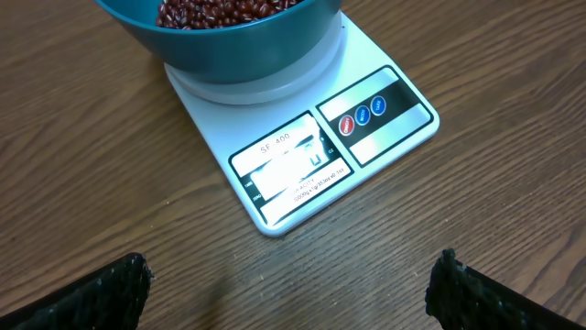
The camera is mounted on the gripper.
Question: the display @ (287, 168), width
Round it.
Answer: About 7 cm.

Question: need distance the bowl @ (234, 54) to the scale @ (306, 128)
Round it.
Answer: About 7 cm.

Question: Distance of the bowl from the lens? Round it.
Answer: About 16 cm.

